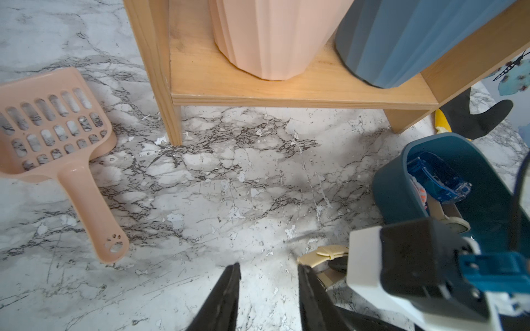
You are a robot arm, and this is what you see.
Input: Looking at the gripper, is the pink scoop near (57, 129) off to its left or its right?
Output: Left
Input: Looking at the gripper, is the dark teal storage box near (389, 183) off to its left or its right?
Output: Right
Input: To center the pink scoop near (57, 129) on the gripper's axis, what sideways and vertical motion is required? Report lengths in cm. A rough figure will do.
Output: Left: 21 cm / up: 4 cm
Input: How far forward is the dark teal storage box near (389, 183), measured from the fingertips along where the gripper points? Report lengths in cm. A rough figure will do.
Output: 14 cm
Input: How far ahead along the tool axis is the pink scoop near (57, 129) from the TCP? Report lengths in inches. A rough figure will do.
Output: 5 in
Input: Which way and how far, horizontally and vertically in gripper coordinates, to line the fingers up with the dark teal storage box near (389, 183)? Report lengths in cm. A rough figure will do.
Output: Right: 15 cm / down: 3 cm
